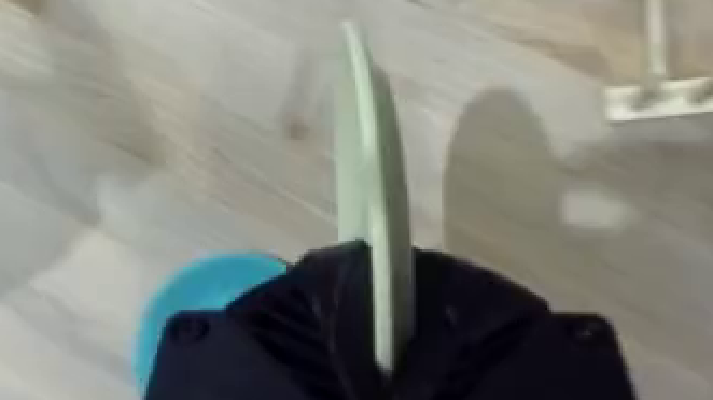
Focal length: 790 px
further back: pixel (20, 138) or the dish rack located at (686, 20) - Pixel (20, 138).
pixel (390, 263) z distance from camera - 16 cm.
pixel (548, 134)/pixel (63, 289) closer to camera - Pixel (548, 134).
